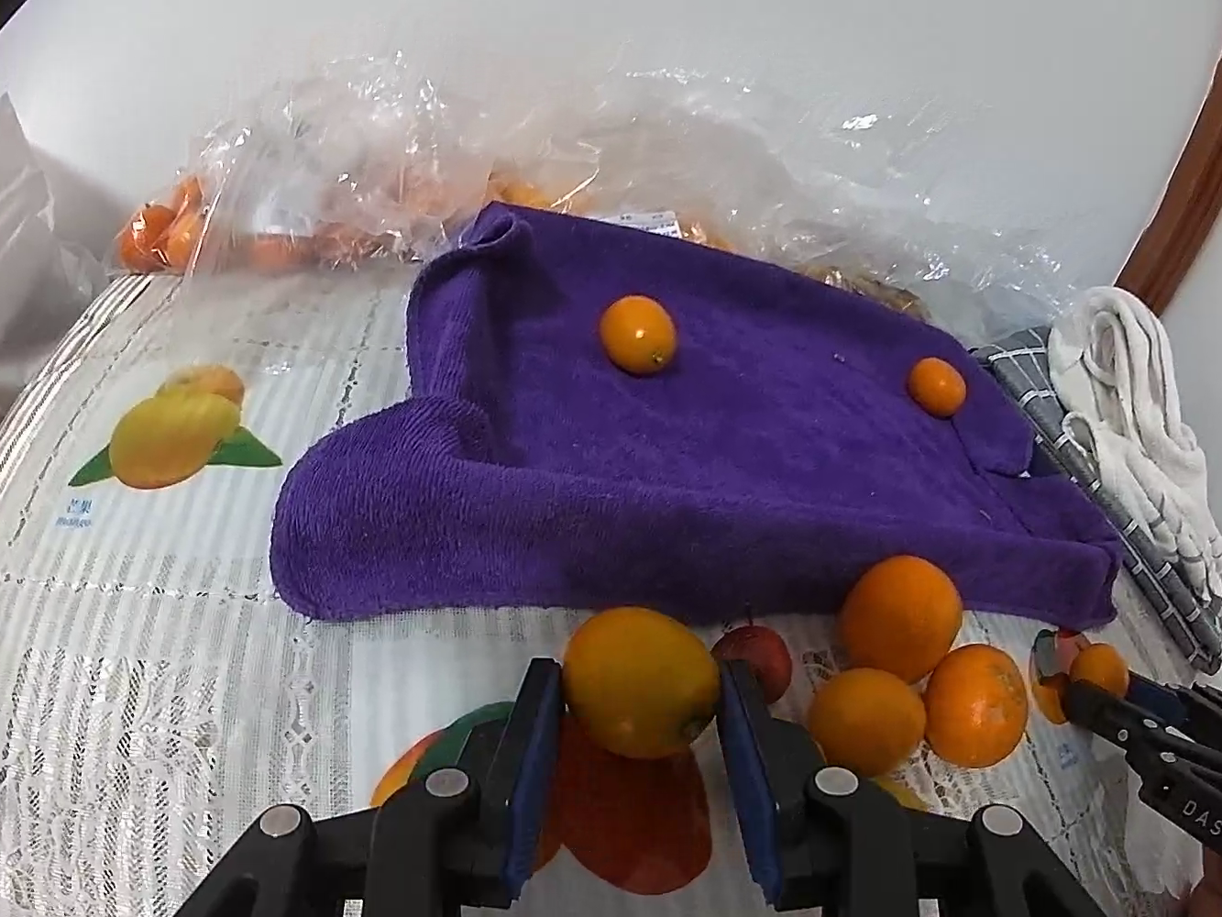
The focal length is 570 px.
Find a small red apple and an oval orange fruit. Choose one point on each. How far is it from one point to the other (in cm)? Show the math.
Small red apple: pixel (752, 642), depth ~ 14.5 cm
Oval orange fruit: pixel (864, 721), depth ~ 13.3 cm
Difference across the image ~ 3.5 cm
Depth difference = 14.5 - 13.3 = 1.2 cm
Distance = sqrt(difference across the image**2 + depth difference**2) = sqrt(3.5**2 + 1.2**2) = 3.7 cm
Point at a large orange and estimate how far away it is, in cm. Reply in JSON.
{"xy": [900, 617], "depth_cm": 15.2}
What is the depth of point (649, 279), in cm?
28.8
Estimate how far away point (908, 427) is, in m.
0.290
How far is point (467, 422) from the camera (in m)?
0.139
